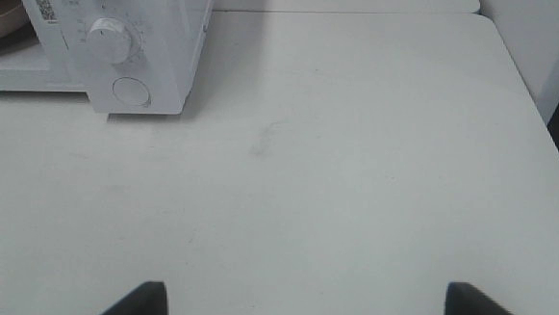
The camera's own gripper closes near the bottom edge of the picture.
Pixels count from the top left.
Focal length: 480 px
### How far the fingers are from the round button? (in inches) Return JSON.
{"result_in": 17.1}

